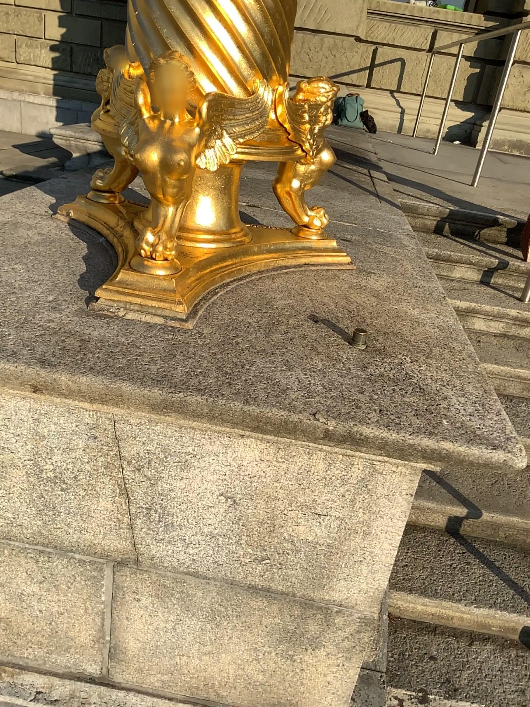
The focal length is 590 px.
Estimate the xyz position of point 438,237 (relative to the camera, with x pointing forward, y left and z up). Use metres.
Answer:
(3.05, -0.91, 0.56)

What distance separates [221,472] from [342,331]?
15.6 inches

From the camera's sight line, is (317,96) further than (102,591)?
Yes

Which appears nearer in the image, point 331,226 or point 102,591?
point 102,591

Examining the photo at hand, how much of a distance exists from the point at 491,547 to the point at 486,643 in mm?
331

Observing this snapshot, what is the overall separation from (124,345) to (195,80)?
0.57 m

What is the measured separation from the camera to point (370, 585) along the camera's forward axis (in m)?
1.27

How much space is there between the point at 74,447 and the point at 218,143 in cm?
71

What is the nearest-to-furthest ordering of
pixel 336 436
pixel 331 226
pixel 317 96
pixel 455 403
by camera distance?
pixel 336 436 → pixel 455 403 → pixel 317 96 → pixel 331 226

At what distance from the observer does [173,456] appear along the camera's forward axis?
1.19 meters

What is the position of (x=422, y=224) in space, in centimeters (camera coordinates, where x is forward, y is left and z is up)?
(302, -81, 63)

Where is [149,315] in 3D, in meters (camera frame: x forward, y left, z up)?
(1.22, 0.24, 0.06)

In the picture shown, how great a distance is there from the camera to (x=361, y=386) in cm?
108

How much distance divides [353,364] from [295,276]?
0.48m

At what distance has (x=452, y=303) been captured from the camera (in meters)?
2.68

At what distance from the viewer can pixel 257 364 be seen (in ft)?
3.62

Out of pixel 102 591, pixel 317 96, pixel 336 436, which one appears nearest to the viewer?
pixel 336 436

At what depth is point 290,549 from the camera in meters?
1.25

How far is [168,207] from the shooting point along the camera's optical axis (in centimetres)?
125

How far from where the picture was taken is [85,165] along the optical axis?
2359mm

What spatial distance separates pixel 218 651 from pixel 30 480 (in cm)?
61

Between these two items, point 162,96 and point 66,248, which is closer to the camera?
point 162,96

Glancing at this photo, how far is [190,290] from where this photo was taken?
50.3 inches
